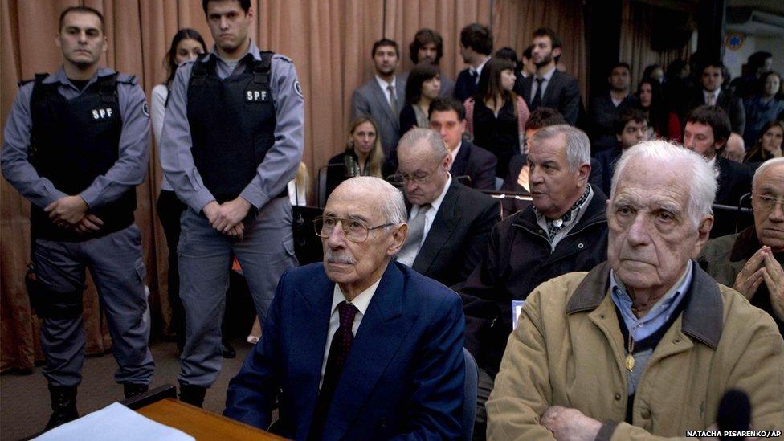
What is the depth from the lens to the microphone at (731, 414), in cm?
90.3
